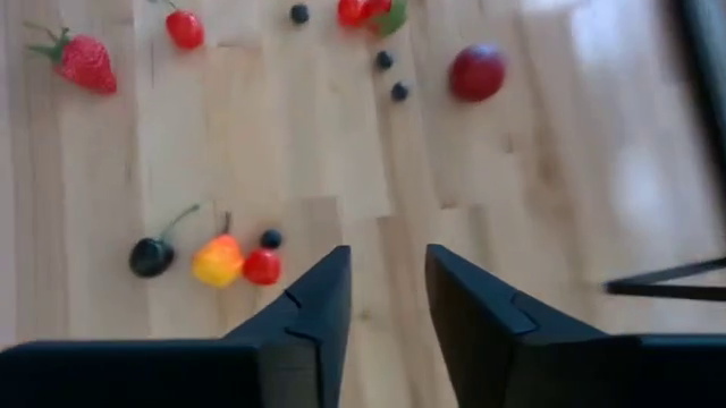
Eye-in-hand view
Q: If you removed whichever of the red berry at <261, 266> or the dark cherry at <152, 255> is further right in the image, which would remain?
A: The dark cherry
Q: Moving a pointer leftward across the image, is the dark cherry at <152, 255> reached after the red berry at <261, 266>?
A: Yes
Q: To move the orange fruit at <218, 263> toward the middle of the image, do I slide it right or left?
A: Right
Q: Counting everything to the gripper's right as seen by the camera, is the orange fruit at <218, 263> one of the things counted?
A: No
